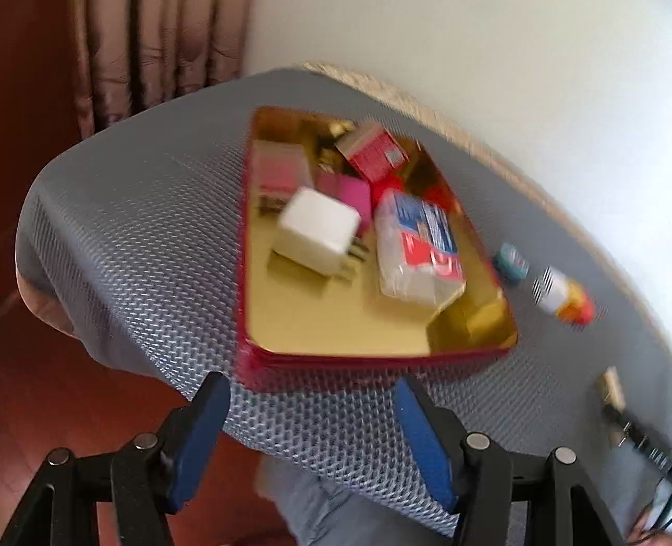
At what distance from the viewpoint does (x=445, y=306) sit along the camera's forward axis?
234 mm

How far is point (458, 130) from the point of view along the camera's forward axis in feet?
1.66

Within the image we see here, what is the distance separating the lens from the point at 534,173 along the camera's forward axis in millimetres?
519

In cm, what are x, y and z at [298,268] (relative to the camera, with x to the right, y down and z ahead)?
(-2.6, -0.3, 22.1)

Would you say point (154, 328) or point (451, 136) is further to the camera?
point (451, 136)

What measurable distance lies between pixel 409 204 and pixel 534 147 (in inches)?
17.40

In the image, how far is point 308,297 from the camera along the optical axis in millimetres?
211

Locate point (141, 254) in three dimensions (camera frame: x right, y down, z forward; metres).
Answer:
(-0.133, -0.014, 0.192)

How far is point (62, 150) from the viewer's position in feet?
1.71

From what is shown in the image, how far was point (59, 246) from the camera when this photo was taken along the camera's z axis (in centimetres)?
21.8

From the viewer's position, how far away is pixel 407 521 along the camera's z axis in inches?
6.20

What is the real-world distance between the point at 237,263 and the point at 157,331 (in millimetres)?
71

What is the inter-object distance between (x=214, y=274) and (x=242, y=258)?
2.33 inches

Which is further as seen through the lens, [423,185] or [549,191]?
[549,191]

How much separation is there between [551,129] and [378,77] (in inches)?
13.85

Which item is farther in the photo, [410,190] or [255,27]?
[255,27]

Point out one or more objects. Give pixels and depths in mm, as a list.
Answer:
- white charger plug (317, 236): 202 mm
- red tin (332, 361): 136 mm
- red box (371, 150): 260 mm
- tissue pack (416, 249): 217 mm

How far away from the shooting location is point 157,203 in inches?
8.68
